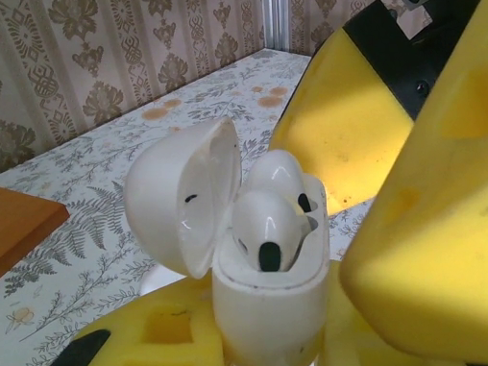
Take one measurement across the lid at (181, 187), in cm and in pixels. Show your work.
Real size ≈ 3.0 cm
Edge pixels: (157, 261), (203, 123)
Apparent size = √((203 − 157)² + (261 − 123)²) = 145 px
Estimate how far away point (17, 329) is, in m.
0.285
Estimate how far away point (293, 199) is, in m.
0.079
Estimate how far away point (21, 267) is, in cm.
33.5
